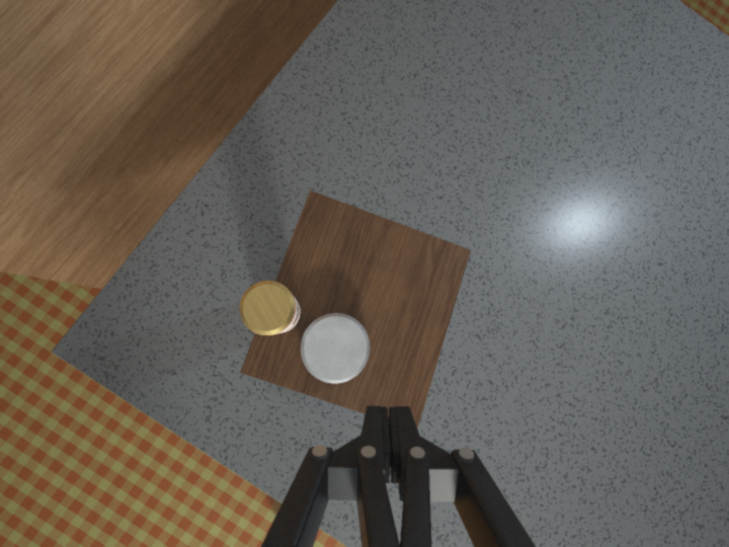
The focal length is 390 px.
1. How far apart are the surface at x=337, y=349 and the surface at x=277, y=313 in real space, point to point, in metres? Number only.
0.124
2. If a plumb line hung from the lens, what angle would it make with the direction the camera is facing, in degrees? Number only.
10
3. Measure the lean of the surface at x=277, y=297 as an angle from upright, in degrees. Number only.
90
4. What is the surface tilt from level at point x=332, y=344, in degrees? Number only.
0
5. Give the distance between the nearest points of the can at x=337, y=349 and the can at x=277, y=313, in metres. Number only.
0.015
